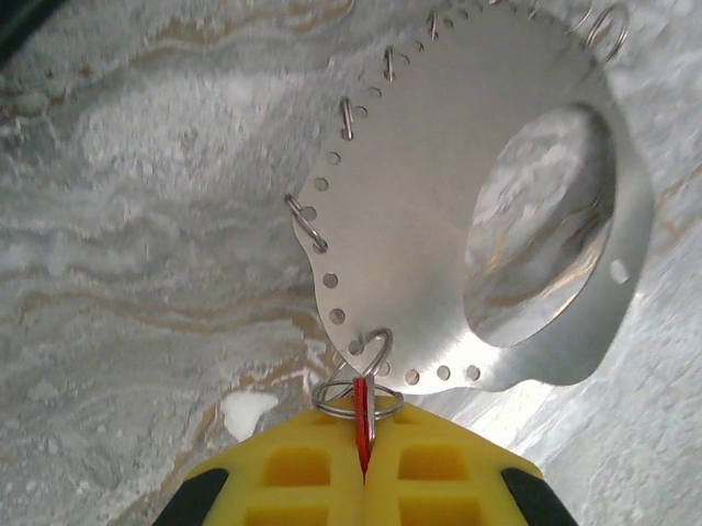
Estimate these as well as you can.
**Question:** i need the depth for the marble table at (132, 219)
[A] 0.166 m
[B] 0.338 m
[C] 0.687 m
[D] 0.082 m
**Answer:** [A] 0.166 m

**Question:** From the camera, how far is pixel (411, 278)?
[A] 0.085 m
[B] 0.053 m
[C] 0.137 m
**Answer:** [C] 0.137 m

**Question:** How far off is pixel (156, 158) from whoever took this picture?
[A] 0.168 m
[B] 0.343 m
[C] 0.700 m
[D] 1.426 m
**Answer:** [A] 0.168 m

**Question:** is pixel (352, 480) further away than 0.05 m from cam
[A] No
[B] Yes
**Answer:** [B] Yes

